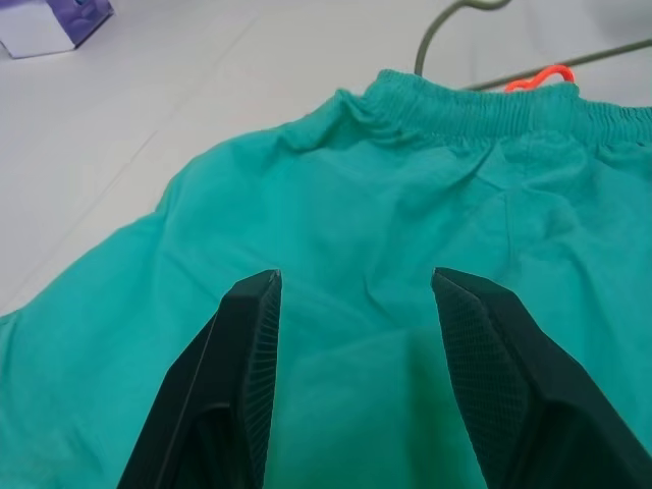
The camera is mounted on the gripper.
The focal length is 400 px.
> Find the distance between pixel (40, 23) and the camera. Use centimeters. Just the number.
46.8
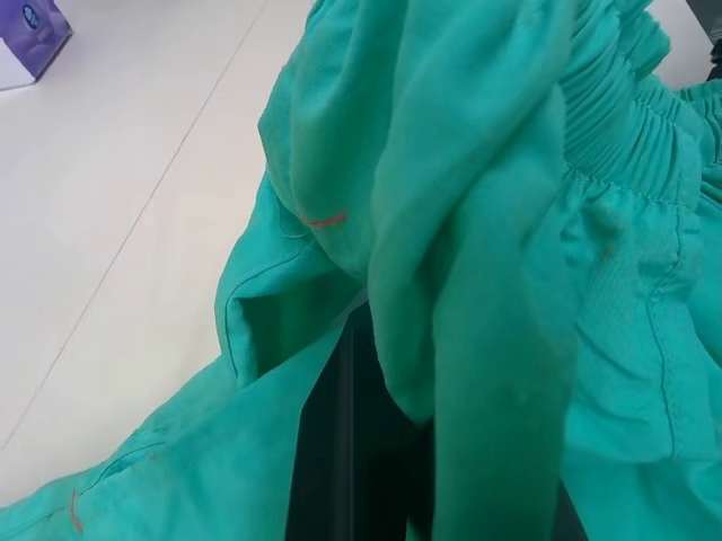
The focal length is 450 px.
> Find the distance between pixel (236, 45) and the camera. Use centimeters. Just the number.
43.3
